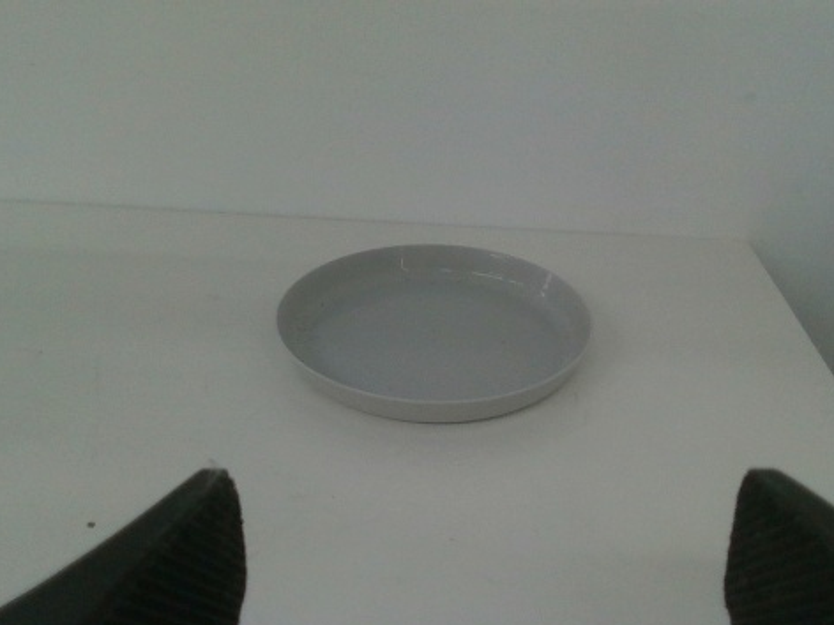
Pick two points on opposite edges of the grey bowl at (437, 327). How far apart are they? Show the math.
Physical size ~ 17.7 cm
Opposite edges: (280, 334), (589, 334)
Size in pixels = 589 - 280 = 309 px
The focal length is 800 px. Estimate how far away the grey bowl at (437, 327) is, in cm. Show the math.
Depth = focal length * physical size / size in pixels = 800 * 17.7 / 309 = 45.8 cm
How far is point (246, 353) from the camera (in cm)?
45.7
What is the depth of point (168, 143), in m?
0.610
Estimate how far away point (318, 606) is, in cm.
30.3
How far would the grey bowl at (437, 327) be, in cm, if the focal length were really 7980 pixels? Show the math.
Depth = focal length * physical size / size in pixels = 7980 * 17.7 / 309 = 457.1 cm
